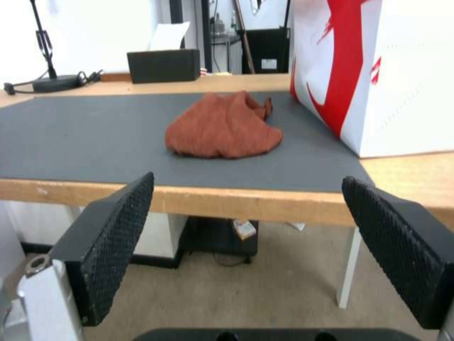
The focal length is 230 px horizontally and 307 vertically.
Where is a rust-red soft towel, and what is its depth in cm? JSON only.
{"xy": [224, 127], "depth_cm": 30.4}
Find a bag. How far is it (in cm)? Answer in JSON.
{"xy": [372, 69], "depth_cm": 24.9}
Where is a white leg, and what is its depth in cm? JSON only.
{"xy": [352, 250], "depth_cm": 89.0}
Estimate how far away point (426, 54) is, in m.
0.24
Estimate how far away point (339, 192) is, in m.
0.23
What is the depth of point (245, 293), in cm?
107.4
